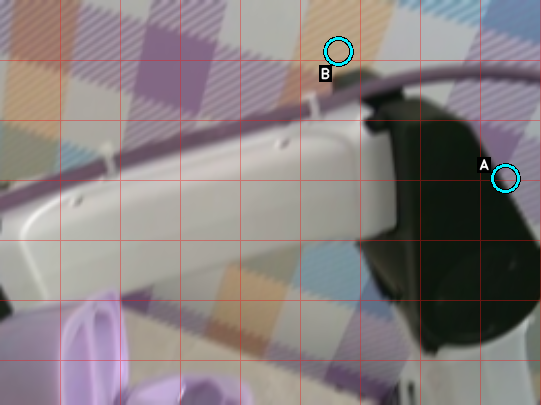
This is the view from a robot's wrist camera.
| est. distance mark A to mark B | 234mm |
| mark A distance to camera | 702mm |
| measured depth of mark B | 687mm |
